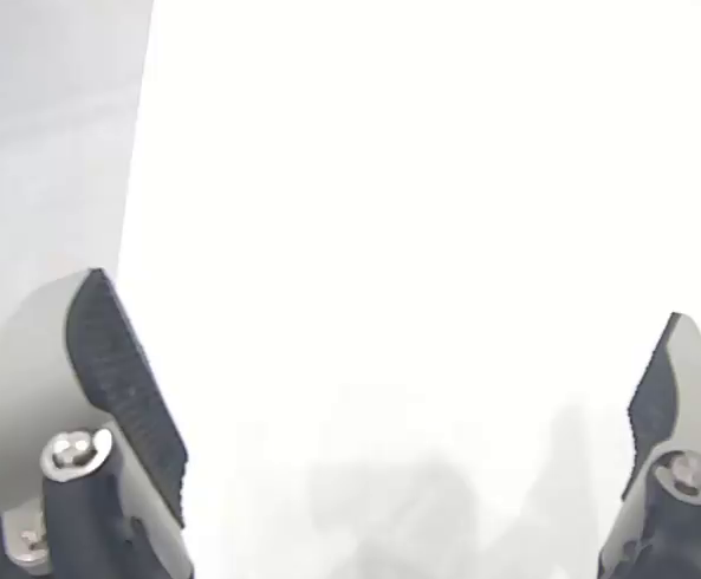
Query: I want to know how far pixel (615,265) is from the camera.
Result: 20.5 centimetres or so.
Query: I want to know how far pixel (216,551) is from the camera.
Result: 17.7 centimetres or so.
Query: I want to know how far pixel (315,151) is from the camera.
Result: 25.9 centimetres or so.
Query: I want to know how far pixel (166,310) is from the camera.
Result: 22.9 centimetres or so.
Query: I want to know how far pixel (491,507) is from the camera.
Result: 17.0 centimetres or so.
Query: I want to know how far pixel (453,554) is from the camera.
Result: 16.5 centimetres or so.
